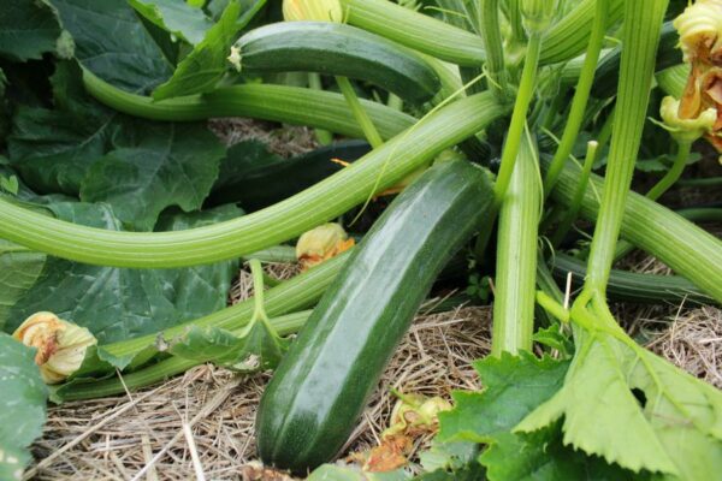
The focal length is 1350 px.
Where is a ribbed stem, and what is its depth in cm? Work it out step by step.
Location: (164, 368)
Opposite edges: (63, 399), (308, 315)
Apparent span = sqrt((308 - 63)**2 + (399 - 315)**2) = 259 px
Physical span ~ 18.5 cm
Depth = focal length * physical span / apparent span = 1350 * 18.5 / 259 = 96.4 cm
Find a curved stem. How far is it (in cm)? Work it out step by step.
Location: (519, 118)
Opposite edges: (497, 206), (538, 34)
Apparent span = sqrt((538 - 497)**2 + (206 - 34)**2) = 177 px
Physical span ~ 12.1 cm
Depth = focal length * physical span / apparent span = 1350 * 12.1 / 177 = 92.3 cm
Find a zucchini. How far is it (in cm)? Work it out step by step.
Location: (367, 316)
Opposite edges: (268, 463), (468, 165)
Apparent span = sqrt((468 - 268)**2 + (463 - 165)**2) = 359 px
Physical span ~ 23.6 cm
Depth = focal length * physical span / apparent span = 1350 * 23.6 / 359 = 88.7 cm
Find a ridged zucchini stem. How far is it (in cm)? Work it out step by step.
Location: (254, 107)
Opposite edges: (86, 88), (415, 119)
Apparent span = sqrt((415 - 86)**2 + (119 - 88)**2) = 330 px
Physical span ~ 27.2 cm
Depth = focal length * physical span / apparent span = 1350 * 27.2 / 330 = 111.3 cm
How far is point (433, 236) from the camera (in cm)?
93.2
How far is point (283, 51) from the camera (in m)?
1.012
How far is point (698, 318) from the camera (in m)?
0.980
